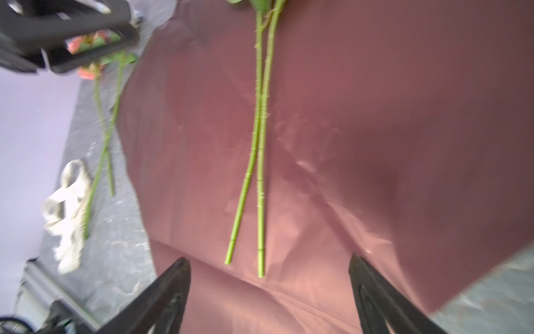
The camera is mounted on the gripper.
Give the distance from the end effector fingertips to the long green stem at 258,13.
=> About 31 centimetres straight-line.
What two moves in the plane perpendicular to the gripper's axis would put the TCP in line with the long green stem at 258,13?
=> It's 1 centimetre left and 14 centimetres up in the gripper's frame.
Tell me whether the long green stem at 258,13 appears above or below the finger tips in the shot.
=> In the shot, the long green stem at 258,13 is above the finger tips.
